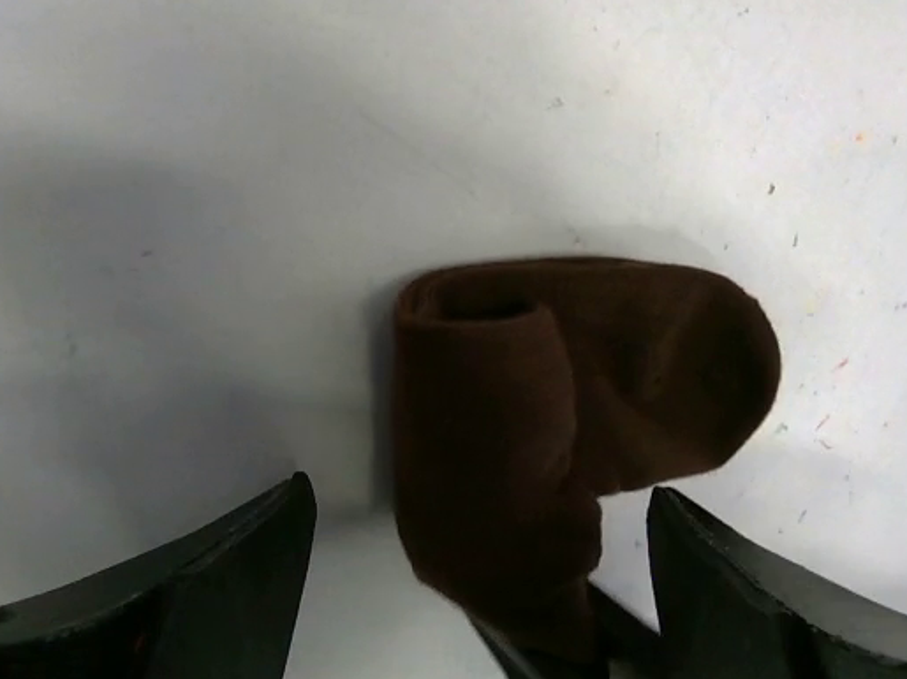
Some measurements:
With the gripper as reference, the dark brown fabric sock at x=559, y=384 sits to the right.
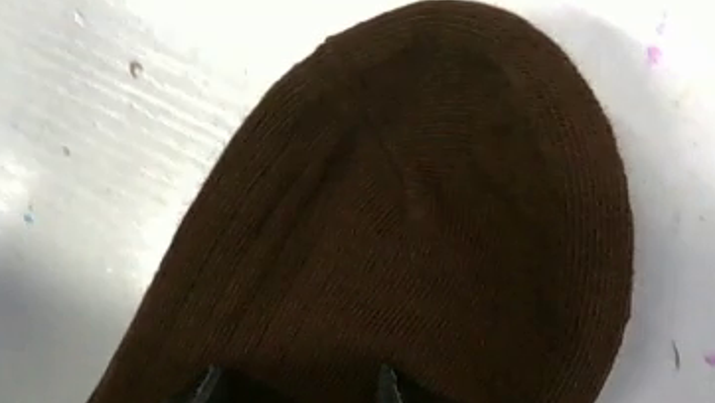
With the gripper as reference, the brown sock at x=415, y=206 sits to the right.
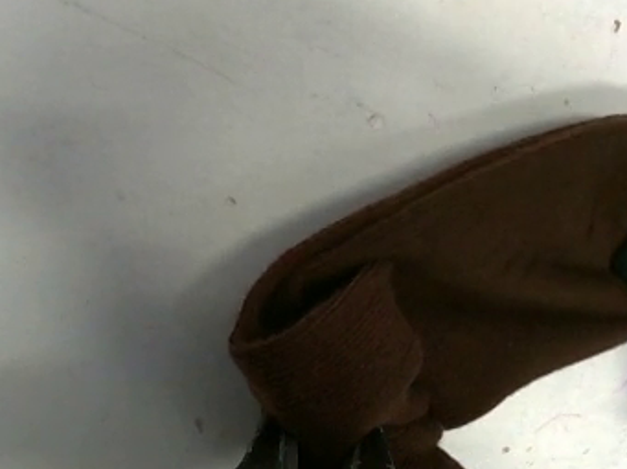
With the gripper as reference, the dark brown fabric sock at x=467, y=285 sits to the right.
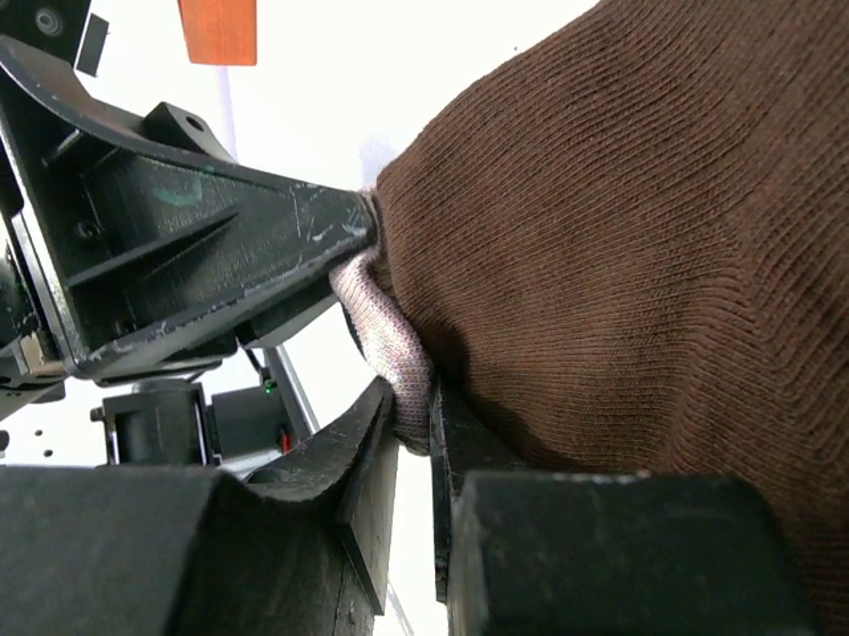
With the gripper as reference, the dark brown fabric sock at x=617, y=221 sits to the right.
